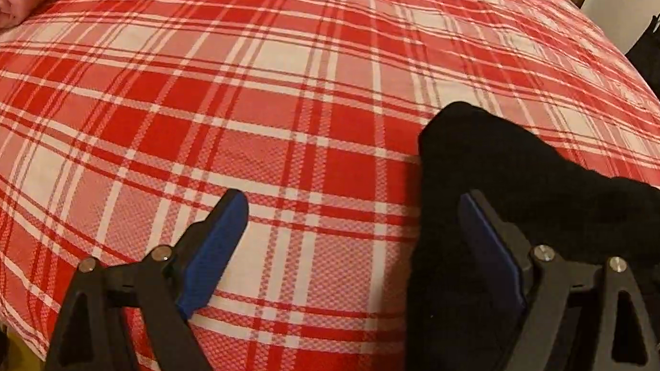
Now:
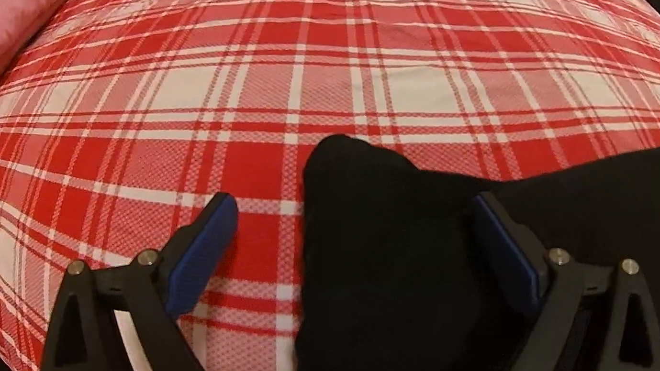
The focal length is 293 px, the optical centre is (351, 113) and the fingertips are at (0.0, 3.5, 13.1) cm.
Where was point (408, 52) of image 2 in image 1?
[448, 71]
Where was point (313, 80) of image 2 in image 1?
[387, 75]
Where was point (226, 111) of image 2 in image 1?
[326, 82]
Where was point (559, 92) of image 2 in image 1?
[549, 119]
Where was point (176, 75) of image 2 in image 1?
[273, 46]
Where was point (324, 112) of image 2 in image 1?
[398, 97]
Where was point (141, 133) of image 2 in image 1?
[247, 83]
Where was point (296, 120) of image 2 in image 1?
[379, 98]
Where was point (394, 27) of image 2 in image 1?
[437, 51]
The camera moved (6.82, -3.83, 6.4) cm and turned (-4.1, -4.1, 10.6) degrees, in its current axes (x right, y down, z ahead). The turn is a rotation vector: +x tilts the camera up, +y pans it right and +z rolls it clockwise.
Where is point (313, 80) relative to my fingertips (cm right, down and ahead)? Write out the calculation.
Match in image 1: (387, 75)
Lens distortion: small
Without the rotation = (387, 75) rotated by (4.1, 4.1, -10.6) degrees = (399, 45)
Shift in x = 399 - 313 = 86 px
Pixels from centre = 399 - 351 = 48 px
Depth = (focal length * move right - pixels from centre * move ahead) / shift = (293 * 6.82 - 48 * 6.4) / 86 = (1998.26 - 307.2) / 86 = 1691.06 / 86 = 19.7 cm
Right of the camera = (x - centre x) * depth / focal length = (313 - 351) * 19.7 / 293 = -2.6 cm
Down from the camera = (y - centre y) * depth / focal length = (80 - 113) * 19.7 / 293 = -2.2 cm
Offset = (right, down, depth) - fingertips = (-2.6, -2.2, 19.7) - (0.0, 3.5, 13.1) = (-2.6, -5.7, 6.6) cm
Between the fingers? no
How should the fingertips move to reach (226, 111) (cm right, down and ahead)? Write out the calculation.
Match in image 1: (326, 82)
Lens distortion: too large to triangulate
Estimated depth ≈ 17.0 cm
Right of the camera ≈ -7.8 cm
Down from the camera ≈ -0.1 cm
Offset = (right, down, depth) - fingertips = (-7.8, -0.1, 17.0) - (0.0, 3.5, 13.1) = (-7.8, -3.6, 3.9) cm
Between the fingers? no
